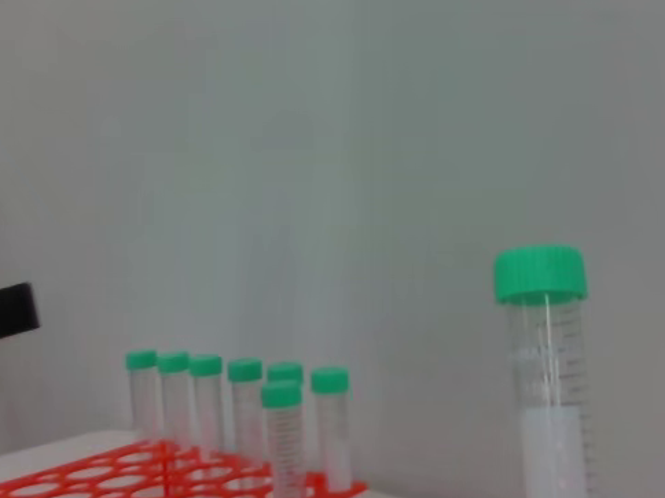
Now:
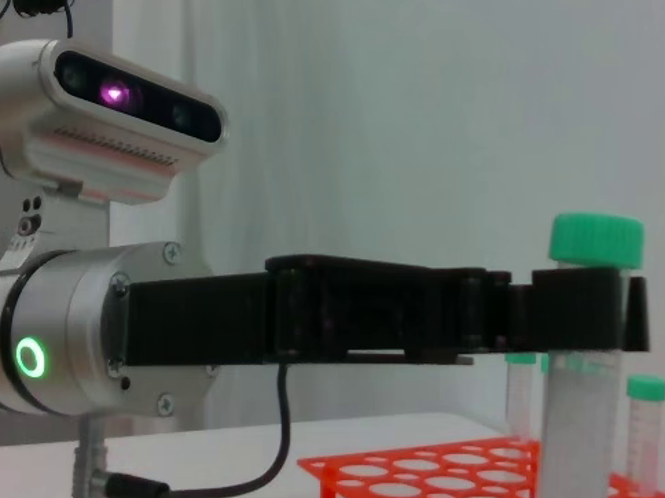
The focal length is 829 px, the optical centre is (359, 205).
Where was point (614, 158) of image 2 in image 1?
[225, 159]
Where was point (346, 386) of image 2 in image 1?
[2, 423]
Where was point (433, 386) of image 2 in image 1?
[89, 406]
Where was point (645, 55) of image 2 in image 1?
[239, 62]
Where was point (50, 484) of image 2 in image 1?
out of view
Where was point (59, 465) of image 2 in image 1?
out of view
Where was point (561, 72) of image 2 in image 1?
[171, 80]
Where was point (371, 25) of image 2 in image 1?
out of view
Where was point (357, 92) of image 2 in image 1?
out of view
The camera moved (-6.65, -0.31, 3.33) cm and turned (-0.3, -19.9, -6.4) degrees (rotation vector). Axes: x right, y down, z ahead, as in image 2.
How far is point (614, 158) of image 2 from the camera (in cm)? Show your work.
In image 1: (225, 159)
Lens distortion: small
Without the rotation = (225, 159) rotated by (0.3, 19.9, 6.4) degrees = (522, 156)
Disparity in x = 522 - 614 = -92 px
Pixels from centre = 522 - 359 = 163 px
Depth = (focal length * move right - pixels from centre * move ahead) / disparity = (829 * (-6.65) - 163 * 3.33) / (-92) = (-5512.85 - 542.79) / (-92) = -6055.64 / (-92) = 65.8 cm
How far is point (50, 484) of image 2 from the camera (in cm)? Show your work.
In image 1: out of view, so can't triangulate
Estimated depth ~ 58.7 cm
